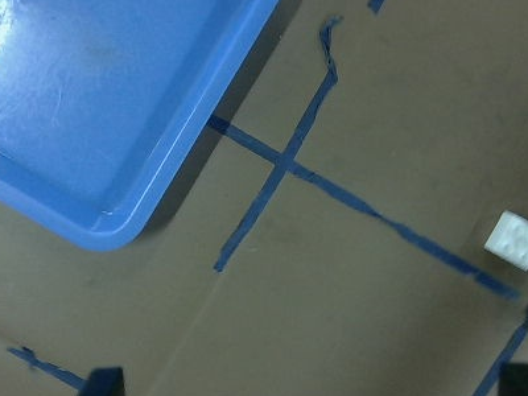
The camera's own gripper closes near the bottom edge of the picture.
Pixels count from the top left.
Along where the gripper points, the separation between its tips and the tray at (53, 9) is 32.1 cm.
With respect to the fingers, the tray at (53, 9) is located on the left.
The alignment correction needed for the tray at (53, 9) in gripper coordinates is 17.3 cm left and 14.3 cm up.
